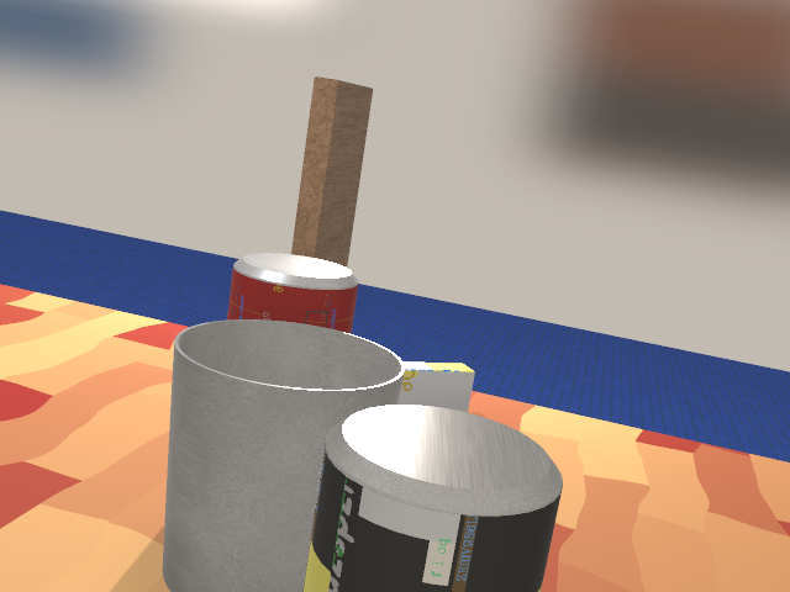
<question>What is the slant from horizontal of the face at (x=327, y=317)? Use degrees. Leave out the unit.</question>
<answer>90</answer>
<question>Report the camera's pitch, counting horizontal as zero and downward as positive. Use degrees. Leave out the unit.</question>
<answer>12</answer>
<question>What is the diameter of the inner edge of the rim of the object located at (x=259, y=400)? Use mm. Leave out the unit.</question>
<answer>94</answer>
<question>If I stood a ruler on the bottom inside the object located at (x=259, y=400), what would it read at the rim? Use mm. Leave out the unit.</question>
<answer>97</answer>
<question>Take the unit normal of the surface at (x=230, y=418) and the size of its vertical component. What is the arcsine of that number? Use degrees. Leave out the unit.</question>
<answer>3</answer>
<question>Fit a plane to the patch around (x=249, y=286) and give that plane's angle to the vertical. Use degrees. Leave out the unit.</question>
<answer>0</answer>
